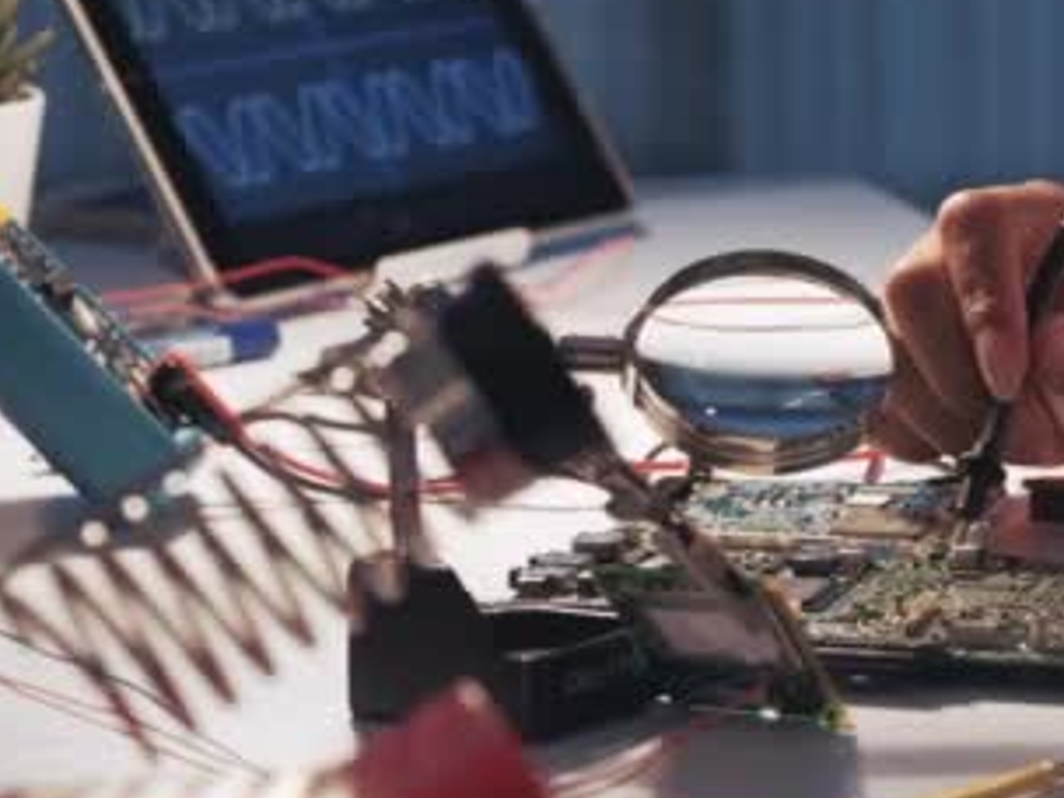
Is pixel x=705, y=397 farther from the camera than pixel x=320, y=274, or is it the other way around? pixel x=320, y=274
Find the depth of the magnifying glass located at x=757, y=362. 1155 millimetres
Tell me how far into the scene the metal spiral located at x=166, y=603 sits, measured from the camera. 1154 millimetres
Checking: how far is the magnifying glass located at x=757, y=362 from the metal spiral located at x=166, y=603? 149 millimetres
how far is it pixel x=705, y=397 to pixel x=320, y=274 443 millimetres
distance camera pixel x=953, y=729 1100 millimetres
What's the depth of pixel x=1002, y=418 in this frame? 1263 millimetres
